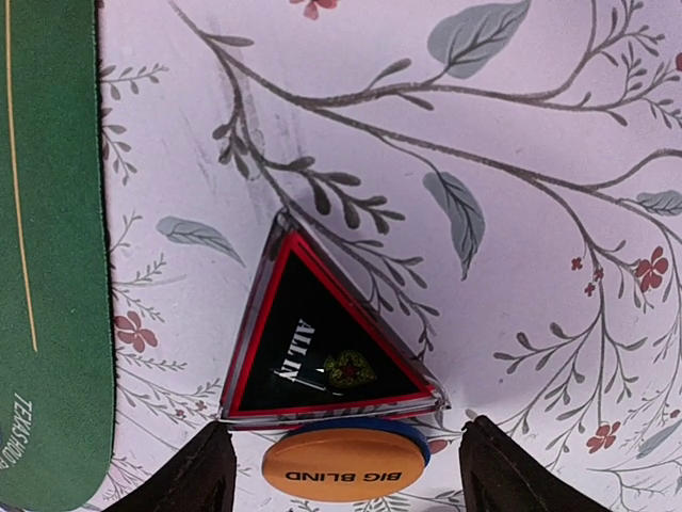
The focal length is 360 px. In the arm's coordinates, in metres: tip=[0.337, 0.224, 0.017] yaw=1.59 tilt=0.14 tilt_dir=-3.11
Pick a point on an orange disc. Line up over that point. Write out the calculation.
Orange disc: at (343, 475)
Where the gripper would land: (347, 439)
Offset right in the picture ≈ -0.001 m
Offset up in the picture ≈ -0.012 m
Picture right, in the arm's axes = (cos(yaw), sin(yaw)) = (cos(1.59), sin(1.59)) = (-0.019, 1.000)
Picture up, in the arm's axes = (-sin(yaw), cos(yaw)) = (-1.000, -0.019)
Move = offset right × picture right + offset up × picture up = -0.001 × (-0.019, 1.000) + (-0.012) × (-1.000, -0.019) = (0.012, -0.001) m
Target = tip + move = (0.337, 0.224) + (0.012, -0.001) = (0.349, 0.223) m
Length of the move = √(0.012² + (-0.001)²) = 0.012 m
Already lined up (within 0.02 m)? 0.012 < 0.02, so yes
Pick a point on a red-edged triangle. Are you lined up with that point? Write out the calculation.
Red-edged triangle: at (319, 352)
Where the gripper would land: (347, 439)
Offset right in the picture ≈ -0.006 m
Offset up in the picture ≈ 0.027 m
Picture right, in the arm's axes = (cos(yaw), sin(yaw)) = (cos(1.59), sin(1.59)) = (-0.019, 1.000)
Picture up, in the arm's axes = (-sin(yaw), cos(yaw)) = (-1.000, -0.019)
Move = offset right × picture right + offset up × picture up = -0.006 × (-0.019, 1.000) + 0.027 × (-1.000, -0.019) = (-0.027, -0.007) m
Target = tip + move = (0.337, 0.224) + (-0.027, -0.007) = (0.310, 0.217) m
Length of the move = √((-0.027)² + (-0.007)²) = 0.028 m
Lined up (within 0.02 m)? 0.028 ≥ 0.02, so no
